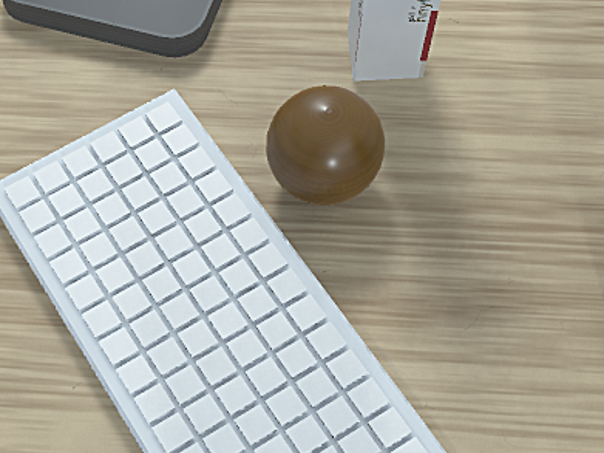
Operator: Tell me: the point at [584, 101] or the keyboard at [230, 367], which is nearer the camera?
Robot: keyboard at [230, 367]
Operator: Is the point at [101, 14] farther from the camera than the point at [240, 266]?
Robot: Yes
Operator: If you measured from the camera, would the point at [6, 5] or the point at [47, 241] be closer?
Robot: point at [47, 241]
Operator: How far from the camera would you say the ball at [325, 146] is? (Unit: cm) Digits only.
Robot: 53.7
Operator: What depth does the camera see the point at [138, 184] at? (Unit: cm) Digits only.
Robot: 57.3
